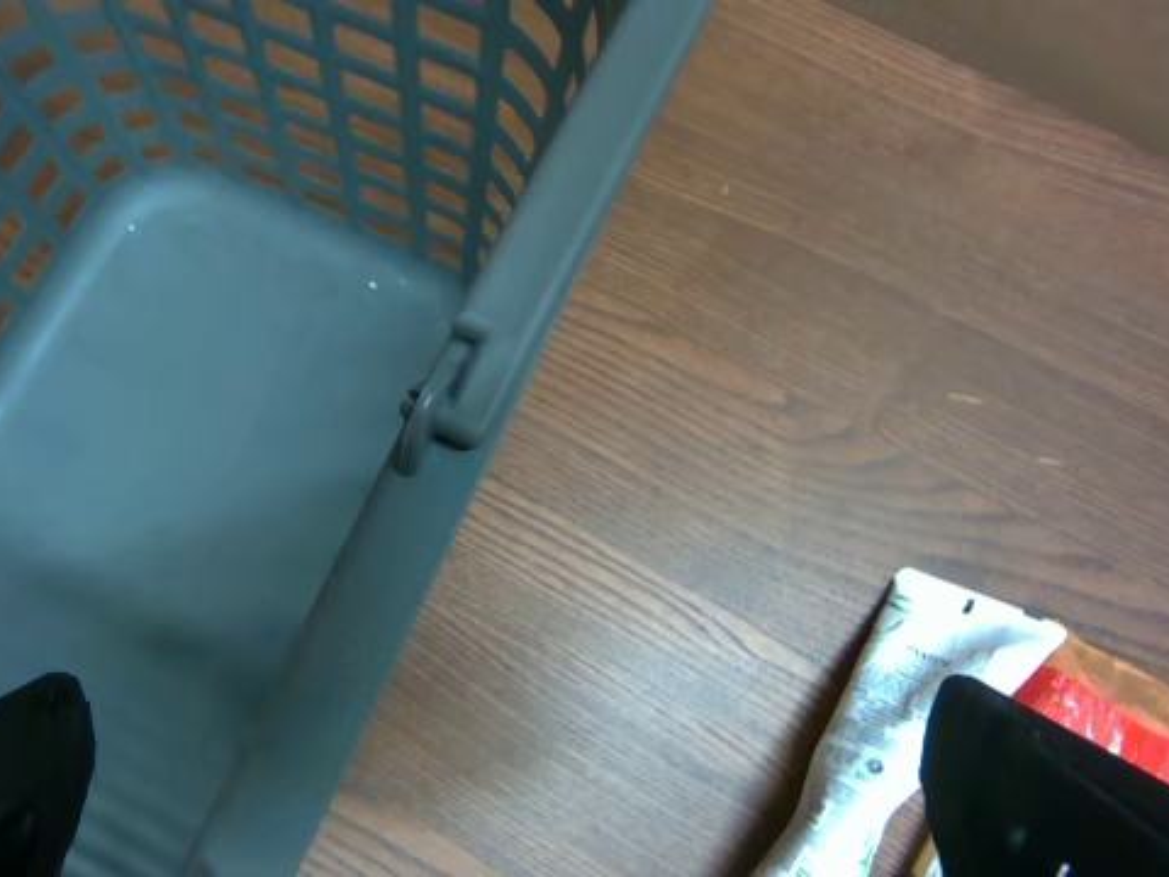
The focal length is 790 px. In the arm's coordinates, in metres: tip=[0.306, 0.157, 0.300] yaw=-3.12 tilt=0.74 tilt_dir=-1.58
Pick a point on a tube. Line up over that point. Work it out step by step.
Tube: pixel (946, 634)
Going straight down, the gripper lands at: (477, 687)
Error right in the picture ≈ 0.216 m
Error up in the picture ≈ 0.025 m
Picture right, in the arm's axes = (cos(yaw), sin(yaw)) = (cos(-3.12), sin(-3.12)) = (-1.000, -0.022)
Picture up, in the arm's axes = (-sin(yaw), cos(yaw)) = (0.022, -1.000)
Move = error right × picture right + error up × picture up = 0.216 × (-1.000, -0.022) + 0.025 × (0.022, -1.000) = (-0.215, -0.030) m
Goal = tip + move = (0.306, 0.157) + (-0.215, -0.030) = (0.091, 0.127) m
Distance to move = √((-0.215)² + (-0.030)²) = 0.217 m
Lined up before the move (within 0.02 m)? 0.217 ≥ 0.02, so no
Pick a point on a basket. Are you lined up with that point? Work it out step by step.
Basket: pixel (149, 244)
Going straight down, the gripper lands at: (477, 687)
Error right in the picture ≈ -0.179 m
Error up in the picture ≈ 0.224 m
Picture right, in the arm's axes = (cos(yaw), sin(yaw)) = (cos(-3.12), sin(-3.12)) = (-1.000, -0.022)
Picture up, in the arm's axes = (-sin(yaw), cos(yaw)) = (0.022, -1.000)
Move = error right × picture right + error up × picture up = -0.179 × (-1.000, -0.022) + 0.224 × (0.022, -1.000) = (0.184, -0.220) m
Goal = tip + move = (0.306, 0.157) + (0.184, -0.220) = (0.490, -0.063) m
Distance to move = √(0.184² + (-0.220)²) = 0.287 m
Lined up (within 0.02 m)? 0.287 ≥ 0.02, so no
